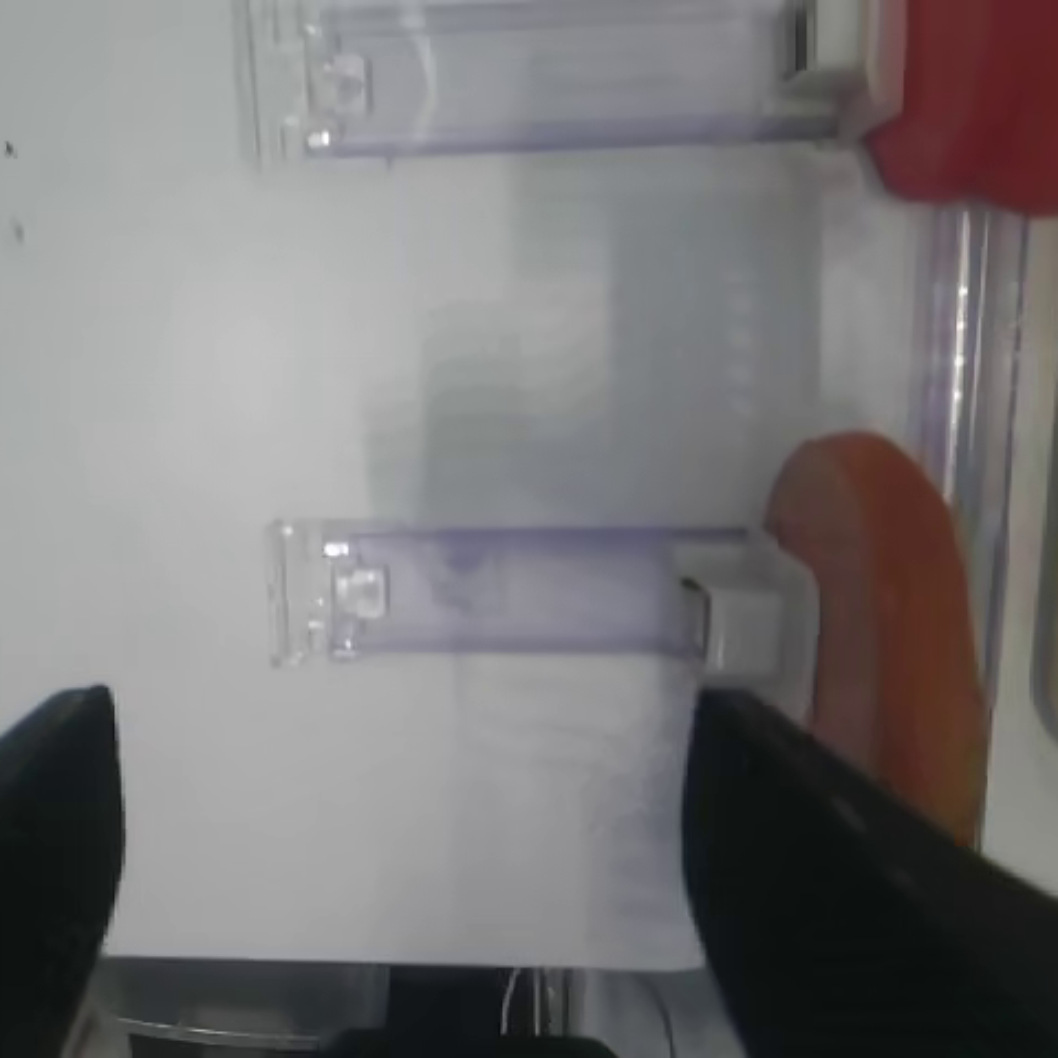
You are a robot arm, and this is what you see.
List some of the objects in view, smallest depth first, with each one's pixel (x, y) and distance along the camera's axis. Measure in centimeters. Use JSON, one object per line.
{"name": "orange object", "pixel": [898, 695], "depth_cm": 19.4}
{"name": "clear plastic tray", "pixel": [322, 78], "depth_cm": 27.2}
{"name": "clear plastic tray", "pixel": [208, 1006], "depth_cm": 33.2}

